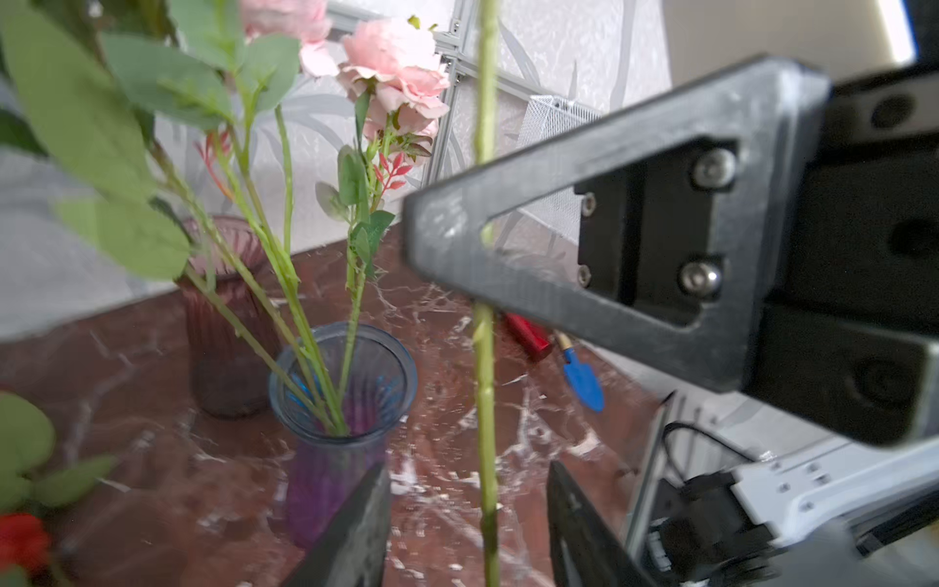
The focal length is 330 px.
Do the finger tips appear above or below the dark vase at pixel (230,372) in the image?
Below.
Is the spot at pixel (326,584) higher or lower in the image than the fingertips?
Lower.
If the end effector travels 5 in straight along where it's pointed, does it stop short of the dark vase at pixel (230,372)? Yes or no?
Yes.
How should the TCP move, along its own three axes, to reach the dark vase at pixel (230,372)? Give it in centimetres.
Left 26.1 cm, then down 15.1 cm, then forward 23.3 cm.
